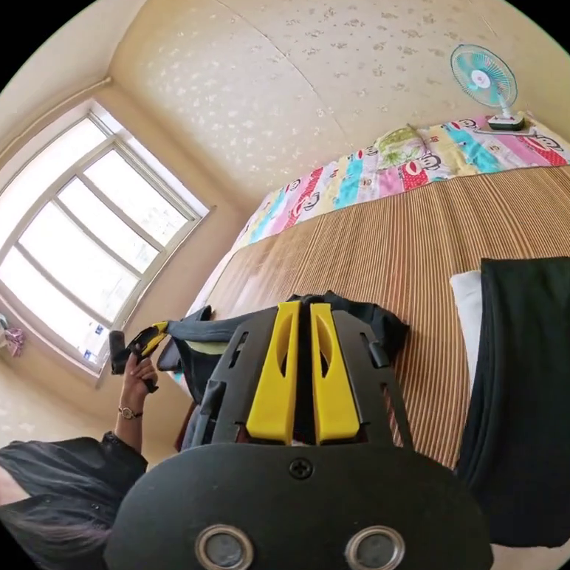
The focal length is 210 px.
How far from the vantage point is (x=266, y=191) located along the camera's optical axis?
184.6cm

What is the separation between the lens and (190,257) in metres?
1.770

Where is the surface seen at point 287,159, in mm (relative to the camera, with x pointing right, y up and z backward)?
(5, 1004, -1501)

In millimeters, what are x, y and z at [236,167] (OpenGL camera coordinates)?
(-451, 1077, -1725)

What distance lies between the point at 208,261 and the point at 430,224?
5.866 feet

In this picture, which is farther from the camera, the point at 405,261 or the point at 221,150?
the point at 221,150

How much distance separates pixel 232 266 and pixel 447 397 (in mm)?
1185

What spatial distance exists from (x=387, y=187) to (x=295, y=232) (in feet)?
1.488

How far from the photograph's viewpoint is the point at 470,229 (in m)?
0.377

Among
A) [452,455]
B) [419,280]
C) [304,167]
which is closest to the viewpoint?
[452,455]

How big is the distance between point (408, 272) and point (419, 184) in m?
0.429

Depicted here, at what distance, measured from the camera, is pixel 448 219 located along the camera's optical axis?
1.447 ft

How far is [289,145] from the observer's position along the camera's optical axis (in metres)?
1.395

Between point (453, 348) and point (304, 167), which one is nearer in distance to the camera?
point (453, 348)

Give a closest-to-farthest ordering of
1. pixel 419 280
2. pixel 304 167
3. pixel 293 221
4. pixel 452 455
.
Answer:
pixel 452 455 < pixel 419 280 < pixel 293 221 < pixel 304 167

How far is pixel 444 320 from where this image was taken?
31.6 centimetres

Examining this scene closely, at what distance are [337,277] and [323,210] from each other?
489 millimetres

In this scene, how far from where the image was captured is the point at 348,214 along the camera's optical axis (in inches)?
30.55

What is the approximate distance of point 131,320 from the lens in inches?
54.26

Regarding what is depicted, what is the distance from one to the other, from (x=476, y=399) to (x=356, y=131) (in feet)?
4.983

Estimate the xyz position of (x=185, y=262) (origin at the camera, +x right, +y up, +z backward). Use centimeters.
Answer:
(-88.4, 21.4, -174.0)

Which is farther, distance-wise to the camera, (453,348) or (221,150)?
(221,150)

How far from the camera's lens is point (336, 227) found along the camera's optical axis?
2.540 ft
